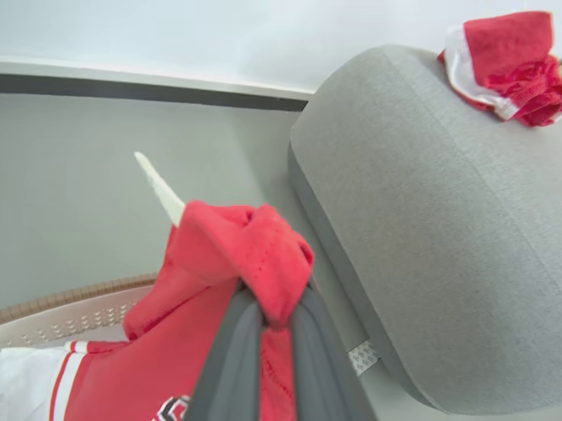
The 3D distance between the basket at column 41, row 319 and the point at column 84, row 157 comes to 33.1 cm.
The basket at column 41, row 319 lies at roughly 23.0 cm from the camera.
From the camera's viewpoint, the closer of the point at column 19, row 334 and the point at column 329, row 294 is the point at column 19, row 334.
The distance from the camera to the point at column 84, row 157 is 47.1 cm.
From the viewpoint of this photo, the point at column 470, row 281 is 33.7 cm away.
